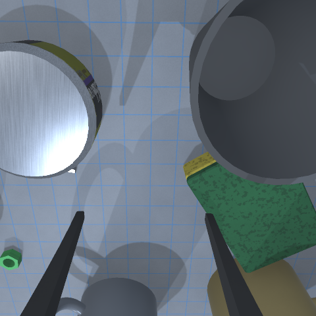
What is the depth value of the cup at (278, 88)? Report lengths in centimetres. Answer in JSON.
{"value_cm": 17.5}
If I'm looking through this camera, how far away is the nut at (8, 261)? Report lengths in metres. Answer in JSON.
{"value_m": 0.251}
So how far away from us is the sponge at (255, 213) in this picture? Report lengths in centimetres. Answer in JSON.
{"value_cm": 20.8}
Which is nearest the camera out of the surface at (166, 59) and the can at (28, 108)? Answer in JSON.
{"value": "can at (28, 108)"}
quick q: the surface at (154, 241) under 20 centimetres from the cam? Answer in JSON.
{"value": false}
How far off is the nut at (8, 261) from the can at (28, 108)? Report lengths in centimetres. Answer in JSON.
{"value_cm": 16.8}
